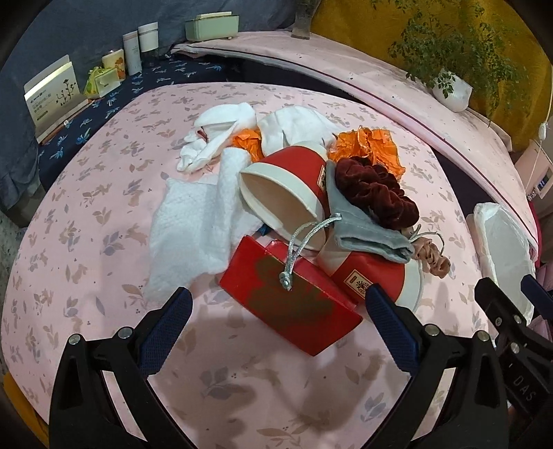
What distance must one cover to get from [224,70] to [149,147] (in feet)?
1.660

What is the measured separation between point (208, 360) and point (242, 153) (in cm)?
16.0

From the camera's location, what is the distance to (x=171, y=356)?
124 millimetres

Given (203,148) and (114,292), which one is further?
(203,148)

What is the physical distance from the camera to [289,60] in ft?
1.372

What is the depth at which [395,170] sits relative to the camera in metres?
0.248

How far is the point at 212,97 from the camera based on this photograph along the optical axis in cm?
33.5

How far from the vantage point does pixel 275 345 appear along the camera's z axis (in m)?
0.139

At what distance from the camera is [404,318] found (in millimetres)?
72

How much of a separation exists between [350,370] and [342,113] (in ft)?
1.266

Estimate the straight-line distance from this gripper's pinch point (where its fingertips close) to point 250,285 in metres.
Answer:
0.020

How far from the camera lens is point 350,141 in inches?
7.71

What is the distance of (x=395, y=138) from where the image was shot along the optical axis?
12.56 inches

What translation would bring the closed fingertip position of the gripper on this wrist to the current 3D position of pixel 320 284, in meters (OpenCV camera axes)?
(0.033, 0.011, 0.025)

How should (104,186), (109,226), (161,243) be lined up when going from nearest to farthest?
(161,243) → (109,226) → (104,186)

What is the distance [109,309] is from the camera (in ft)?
0.435

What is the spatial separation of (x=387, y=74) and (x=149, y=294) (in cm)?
83.1

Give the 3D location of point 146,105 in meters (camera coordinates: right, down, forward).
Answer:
(-0.273, -0.249, 0.332)

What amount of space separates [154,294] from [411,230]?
0.212m

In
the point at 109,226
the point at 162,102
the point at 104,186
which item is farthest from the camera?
the point at 162,102

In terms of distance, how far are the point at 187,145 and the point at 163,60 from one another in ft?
2.601

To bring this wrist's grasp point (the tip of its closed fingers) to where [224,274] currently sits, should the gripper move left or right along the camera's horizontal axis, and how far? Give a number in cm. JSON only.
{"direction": "left", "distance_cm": 3.8}

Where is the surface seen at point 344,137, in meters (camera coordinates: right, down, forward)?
(0.069, -0.089, 0.198)

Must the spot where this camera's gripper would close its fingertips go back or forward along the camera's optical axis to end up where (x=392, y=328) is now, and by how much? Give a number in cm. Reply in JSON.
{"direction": "back", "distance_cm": 5.6}

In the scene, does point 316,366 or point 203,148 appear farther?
point 203,148

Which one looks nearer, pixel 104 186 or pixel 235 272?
pixel 235 272

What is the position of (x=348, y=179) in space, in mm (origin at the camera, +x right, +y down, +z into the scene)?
(57, -35, 159)
